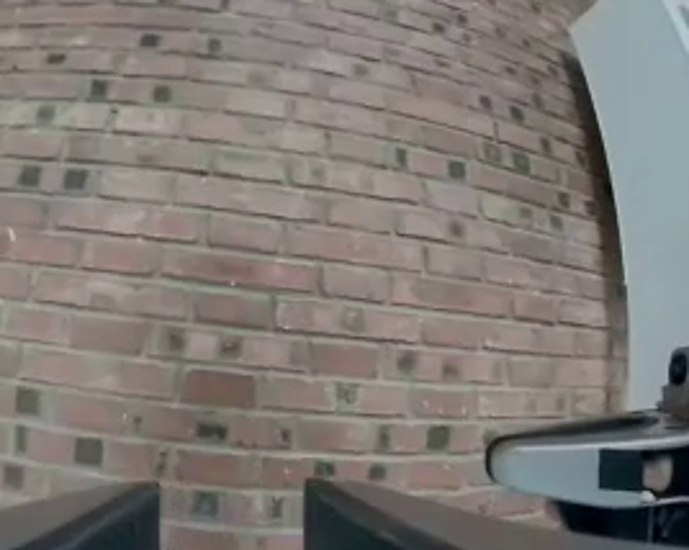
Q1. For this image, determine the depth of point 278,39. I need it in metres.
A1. Around 0.699 m.

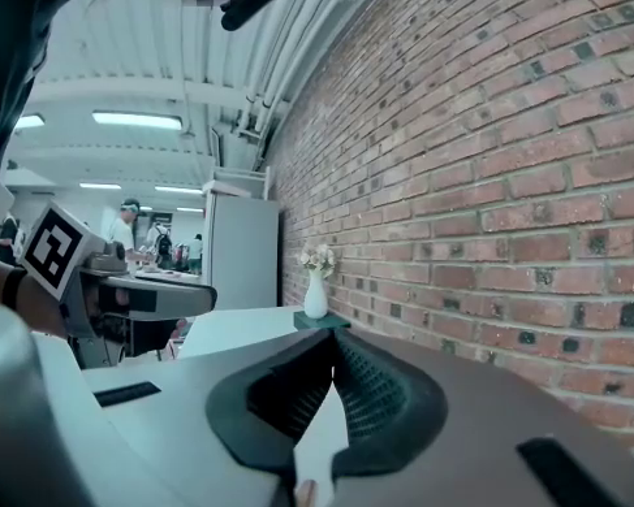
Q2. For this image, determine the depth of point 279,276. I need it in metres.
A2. Around 1.799 m.

